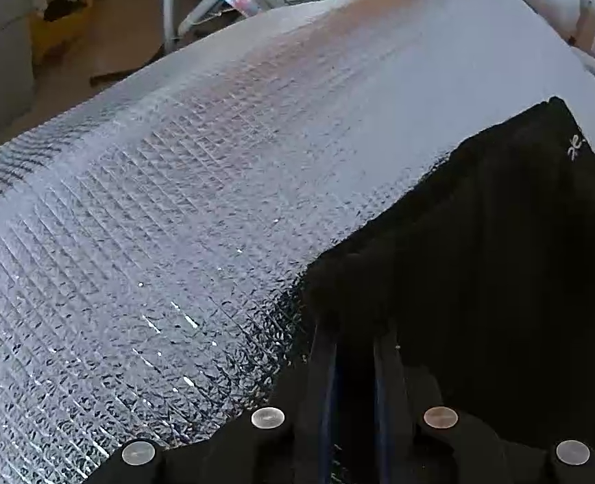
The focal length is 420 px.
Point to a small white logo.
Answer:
(575, 149)

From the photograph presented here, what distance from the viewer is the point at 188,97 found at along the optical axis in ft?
0.548

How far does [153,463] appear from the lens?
0.225 feet

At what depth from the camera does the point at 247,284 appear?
139 millimetres

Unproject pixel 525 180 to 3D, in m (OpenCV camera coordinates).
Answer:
(0.120, -0.032, 0.198)

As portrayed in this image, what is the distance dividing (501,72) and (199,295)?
0.977ft

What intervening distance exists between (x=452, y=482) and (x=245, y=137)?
141 mm

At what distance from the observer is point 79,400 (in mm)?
102

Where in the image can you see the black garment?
[534,275]

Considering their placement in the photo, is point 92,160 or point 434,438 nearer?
point 434,438

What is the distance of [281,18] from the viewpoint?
0.761 feet

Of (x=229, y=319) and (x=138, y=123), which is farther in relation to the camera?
(x=138, y=123)

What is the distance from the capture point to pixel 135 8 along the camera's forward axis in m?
1.034

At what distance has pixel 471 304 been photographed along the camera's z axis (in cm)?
15.0

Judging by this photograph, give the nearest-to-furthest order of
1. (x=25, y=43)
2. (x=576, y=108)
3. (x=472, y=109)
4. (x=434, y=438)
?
(x=434, y=438), (x=472, y=109), (x=576, y=108), (x=25, y=43)

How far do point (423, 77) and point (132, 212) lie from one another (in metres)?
0.190

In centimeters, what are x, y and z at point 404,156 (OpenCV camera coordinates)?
(5.1, -4.1, 19.7)

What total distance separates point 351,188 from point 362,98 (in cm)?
5.9

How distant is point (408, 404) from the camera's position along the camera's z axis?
0.082 meters
